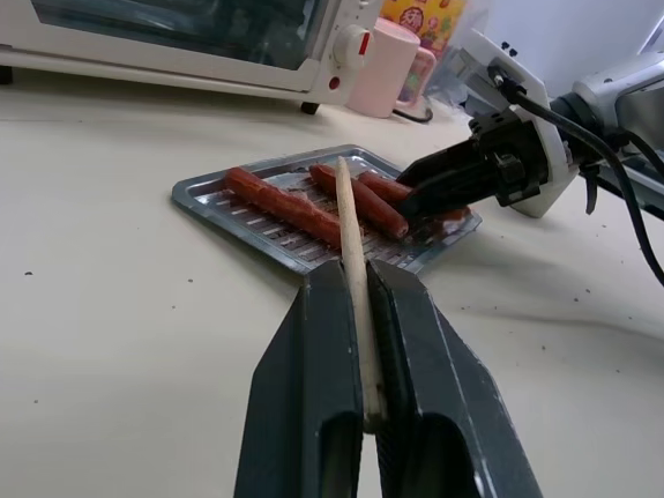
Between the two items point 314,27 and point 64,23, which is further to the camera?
point 314,27

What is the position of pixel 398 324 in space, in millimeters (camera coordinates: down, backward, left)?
(12, -71, -10)

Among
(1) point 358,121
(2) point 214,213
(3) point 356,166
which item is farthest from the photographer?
(1) point 358,121

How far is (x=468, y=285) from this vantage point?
0.994 feet

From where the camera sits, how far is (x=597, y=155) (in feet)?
1.046

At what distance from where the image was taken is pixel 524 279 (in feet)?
1.134

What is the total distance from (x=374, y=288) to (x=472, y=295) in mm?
228

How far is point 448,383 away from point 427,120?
0.691m

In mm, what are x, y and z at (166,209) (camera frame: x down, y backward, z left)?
(-21, -246, 91)

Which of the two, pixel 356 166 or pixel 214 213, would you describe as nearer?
pixel 214 213

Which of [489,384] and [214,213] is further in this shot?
[214,213]

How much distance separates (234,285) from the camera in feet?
0.713

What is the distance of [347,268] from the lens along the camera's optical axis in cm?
9.7

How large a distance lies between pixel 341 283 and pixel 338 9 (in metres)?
0.425

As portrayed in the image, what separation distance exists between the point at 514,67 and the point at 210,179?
0.705ft

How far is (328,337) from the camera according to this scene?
68mm

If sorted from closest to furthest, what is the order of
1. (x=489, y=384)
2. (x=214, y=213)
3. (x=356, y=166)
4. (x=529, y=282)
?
(x=489, y=384) → (x=214, y=213) → (x=529, y=282) → (x=356, y=166)

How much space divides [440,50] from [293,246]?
0.558 metres

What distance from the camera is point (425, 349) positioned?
0.067m

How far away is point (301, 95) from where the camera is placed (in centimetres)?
46.4

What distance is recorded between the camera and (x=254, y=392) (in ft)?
0.214

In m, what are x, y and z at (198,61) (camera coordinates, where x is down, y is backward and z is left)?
(-0.152, -0.365, 0.110)

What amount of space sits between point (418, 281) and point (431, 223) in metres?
0.276
